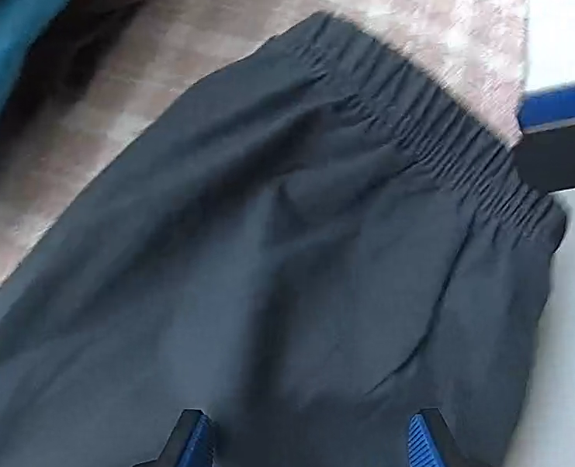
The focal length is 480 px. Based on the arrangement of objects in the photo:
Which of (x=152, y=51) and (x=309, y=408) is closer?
(x=309, y=408)

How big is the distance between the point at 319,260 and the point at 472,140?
0.239 ft

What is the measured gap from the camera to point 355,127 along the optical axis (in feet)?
0.534

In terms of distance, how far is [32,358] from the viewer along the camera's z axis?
132mm

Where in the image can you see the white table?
(560, 2)

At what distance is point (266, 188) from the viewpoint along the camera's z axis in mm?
154

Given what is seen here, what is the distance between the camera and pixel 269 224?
14.8 cm

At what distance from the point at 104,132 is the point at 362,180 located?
0.103 metres

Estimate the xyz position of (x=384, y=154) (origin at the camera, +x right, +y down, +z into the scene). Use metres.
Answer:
(0.033, -0.027, 0.161)

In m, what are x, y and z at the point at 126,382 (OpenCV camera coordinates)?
(-0.049, 0.044, 0.133)

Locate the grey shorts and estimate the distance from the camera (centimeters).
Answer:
[195,326], 13.8 centimeters

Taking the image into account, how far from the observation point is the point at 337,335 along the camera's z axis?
14.2 centimetres

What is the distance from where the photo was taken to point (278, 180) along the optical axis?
15.5 cm

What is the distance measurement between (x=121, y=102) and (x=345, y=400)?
14.2cm

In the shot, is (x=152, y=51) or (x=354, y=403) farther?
(x=152, y=51)

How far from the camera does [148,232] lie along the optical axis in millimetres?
143

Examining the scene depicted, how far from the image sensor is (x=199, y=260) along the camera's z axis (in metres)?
0.146

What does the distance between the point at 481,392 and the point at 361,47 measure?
130mm
